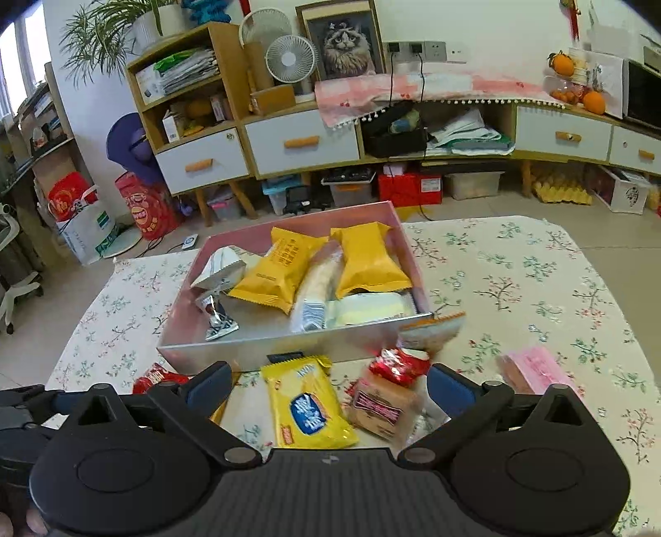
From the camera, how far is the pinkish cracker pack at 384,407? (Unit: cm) 19.8 cm
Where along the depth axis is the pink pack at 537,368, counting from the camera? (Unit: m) 0.195 m
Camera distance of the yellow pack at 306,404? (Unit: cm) 21.4 cm
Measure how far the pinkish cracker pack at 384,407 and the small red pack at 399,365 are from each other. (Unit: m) 0.032 m
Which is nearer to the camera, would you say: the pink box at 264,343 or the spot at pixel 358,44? The pink box at 264,343
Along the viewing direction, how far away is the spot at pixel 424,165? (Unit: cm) 93.0 cm
